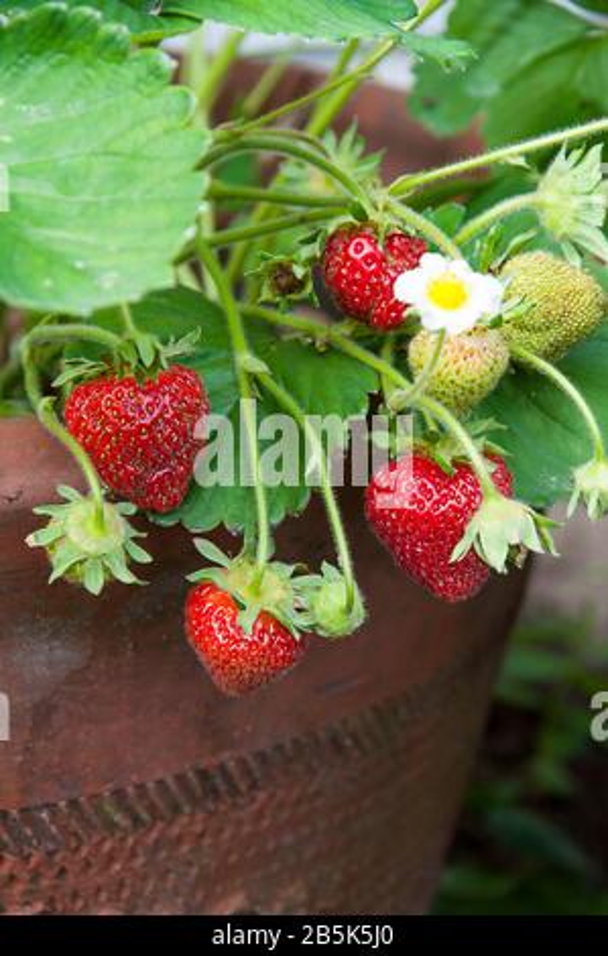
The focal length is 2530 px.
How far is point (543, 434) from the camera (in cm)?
59.7
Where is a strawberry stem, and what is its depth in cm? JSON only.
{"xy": [247, 395], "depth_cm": 56.4}
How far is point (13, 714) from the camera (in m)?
0.586
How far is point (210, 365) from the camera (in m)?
0.590
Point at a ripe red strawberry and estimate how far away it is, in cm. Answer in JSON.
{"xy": [432, 519], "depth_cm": 54.6}
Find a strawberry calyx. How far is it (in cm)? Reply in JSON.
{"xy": [129, 361], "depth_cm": 54.7}
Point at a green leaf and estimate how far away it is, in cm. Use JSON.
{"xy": [310, 391], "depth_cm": 58.9}
